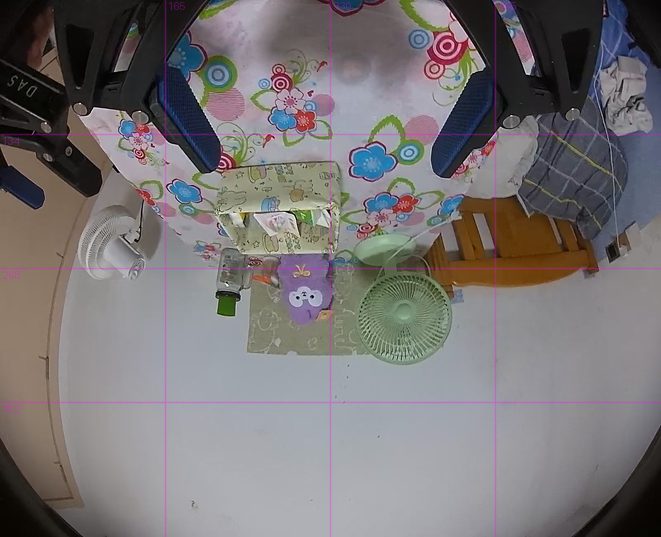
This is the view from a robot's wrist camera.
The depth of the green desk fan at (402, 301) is 52.5 cm.
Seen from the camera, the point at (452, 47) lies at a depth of 21.3 cm.
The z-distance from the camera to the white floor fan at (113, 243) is 66.2 cm.
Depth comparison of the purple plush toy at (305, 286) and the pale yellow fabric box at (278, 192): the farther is the purple plush toy.
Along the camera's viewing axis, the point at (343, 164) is 42.1 cm out.
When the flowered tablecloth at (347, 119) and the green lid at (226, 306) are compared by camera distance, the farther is the green lid.
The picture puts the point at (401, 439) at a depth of 56.5 cm.
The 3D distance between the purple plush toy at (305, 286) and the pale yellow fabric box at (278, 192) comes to 35.6 cm.
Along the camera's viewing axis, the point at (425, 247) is 71.9 cm out.
